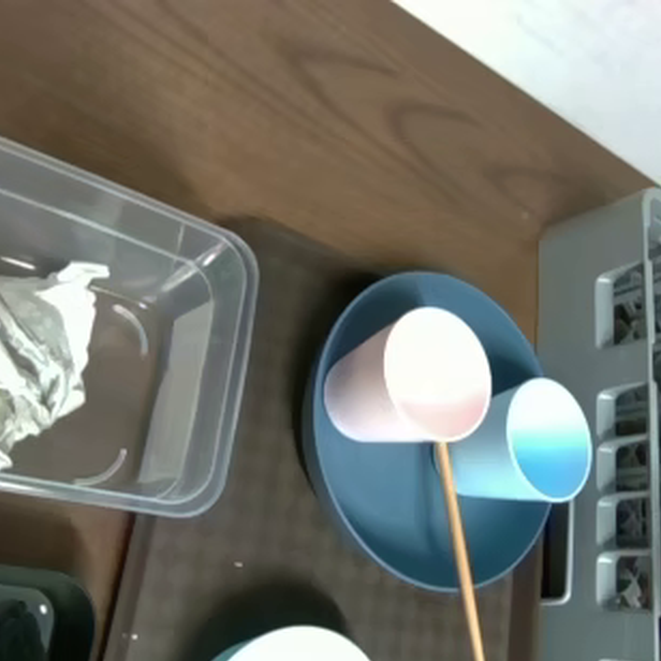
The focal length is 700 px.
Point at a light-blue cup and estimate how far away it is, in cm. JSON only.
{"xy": [496, 464], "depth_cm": 42.2}
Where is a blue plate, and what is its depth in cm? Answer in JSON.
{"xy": [376, 483], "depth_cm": 45.8}
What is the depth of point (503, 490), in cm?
43.5
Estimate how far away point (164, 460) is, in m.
0.348
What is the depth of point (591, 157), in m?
0.675
